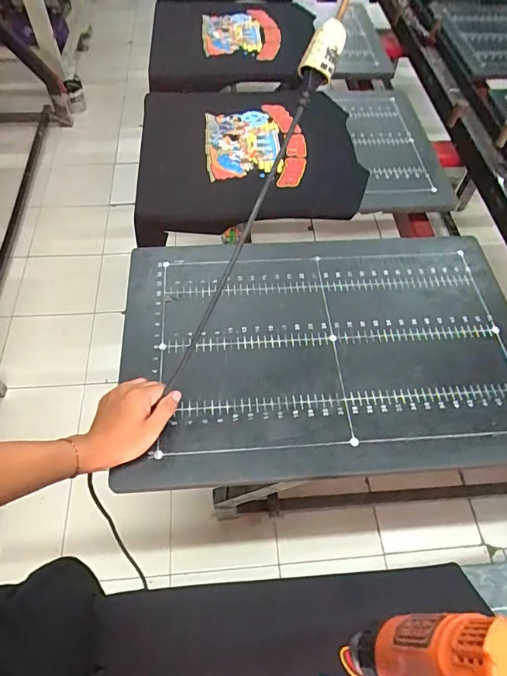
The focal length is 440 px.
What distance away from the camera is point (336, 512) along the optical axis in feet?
4.386

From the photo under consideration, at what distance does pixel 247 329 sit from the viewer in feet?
2.160

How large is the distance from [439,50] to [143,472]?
4.244 ft

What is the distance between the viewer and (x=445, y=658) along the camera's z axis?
28.4cm

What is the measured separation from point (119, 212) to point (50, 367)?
91.0 cm

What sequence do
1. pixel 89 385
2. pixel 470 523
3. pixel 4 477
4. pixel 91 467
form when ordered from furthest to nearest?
pixel 89 385 → pixel 470 523 → pixel 91 467 → pixel 4 477

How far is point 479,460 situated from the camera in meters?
0.579

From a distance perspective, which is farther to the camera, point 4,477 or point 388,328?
point 388,328

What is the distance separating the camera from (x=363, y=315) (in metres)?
0.677

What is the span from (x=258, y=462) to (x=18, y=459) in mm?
266

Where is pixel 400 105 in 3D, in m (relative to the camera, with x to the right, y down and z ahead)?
(0.338, -0.537, 1.011)

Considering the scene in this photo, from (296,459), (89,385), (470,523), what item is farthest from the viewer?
(89,385)

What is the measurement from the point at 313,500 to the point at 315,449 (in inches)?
33.21

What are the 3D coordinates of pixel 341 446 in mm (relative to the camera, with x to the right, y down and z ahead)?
(113, 139, 564)

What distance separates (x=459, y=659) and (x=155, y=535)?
3.977ft

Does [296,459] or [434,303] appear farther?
[434,303]

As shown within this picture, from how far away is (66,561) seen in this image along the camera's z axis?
1.773 ft

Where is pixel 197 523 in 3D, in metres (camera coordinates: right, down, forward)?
(-0.172, 0.567, 1.341)

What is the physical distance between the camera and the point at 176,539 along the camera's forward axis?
4.399ft

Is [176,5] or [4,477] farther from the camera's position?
[176,5]

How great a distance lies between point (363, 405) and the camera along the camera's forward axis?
0.597 metres

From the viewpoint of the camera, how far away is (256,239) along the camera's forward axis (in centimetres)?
82.0

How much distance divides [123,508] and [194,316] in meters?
0.905
